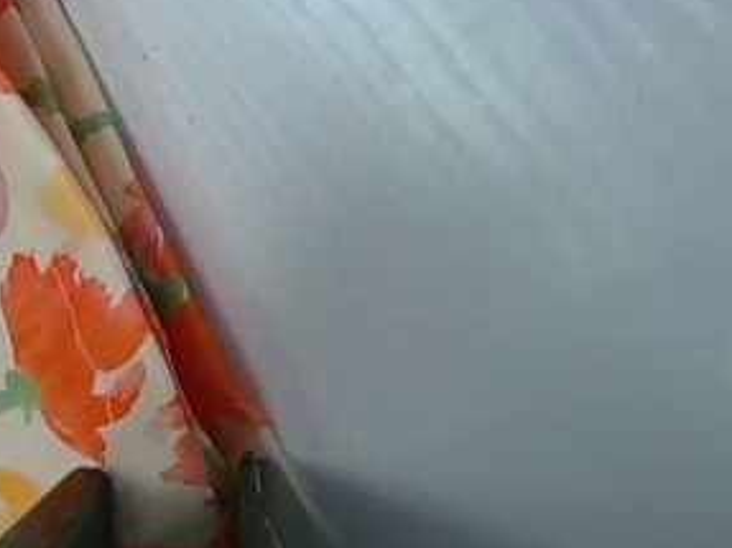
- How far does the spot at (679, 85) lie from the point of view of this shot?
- 105 mm
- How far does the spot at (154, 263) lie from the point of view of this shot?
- 141 mm
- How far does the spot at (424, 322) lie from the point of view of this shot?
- 126 mm
